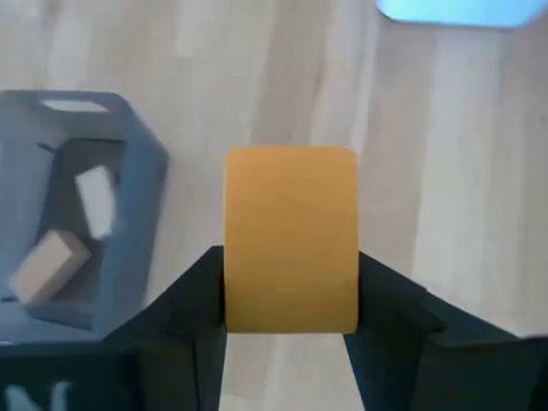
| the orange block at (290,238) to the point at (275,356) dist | 0.226 m |
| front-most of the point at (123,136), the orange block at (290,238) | The orange block at (290,238) |
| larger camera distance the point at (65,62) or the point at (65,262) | The point at (65,62) |
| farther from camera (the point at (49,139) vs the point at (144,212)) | The point at (49,139) |
